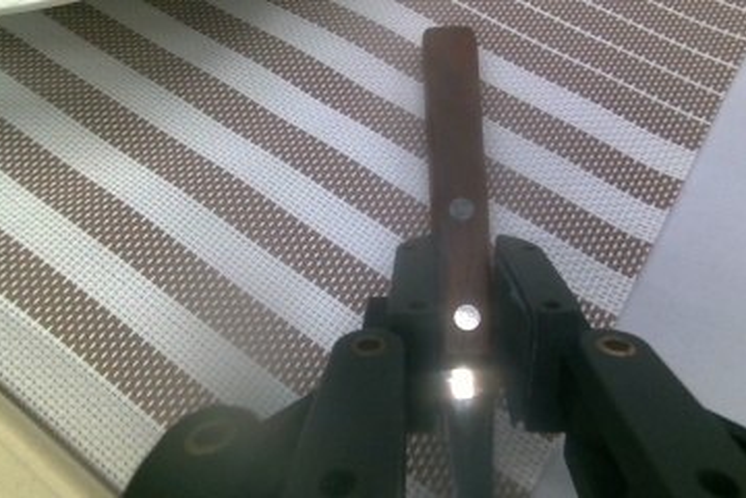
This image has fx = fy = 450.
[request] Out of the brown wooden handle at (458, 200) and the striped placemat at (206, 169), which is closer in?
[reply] The brown wooden handle.
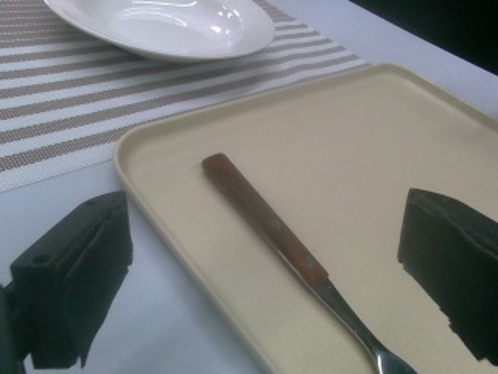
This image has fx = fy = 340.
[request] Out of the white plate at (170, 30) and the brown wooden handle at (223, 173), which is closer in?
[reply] The brown wooden handle.
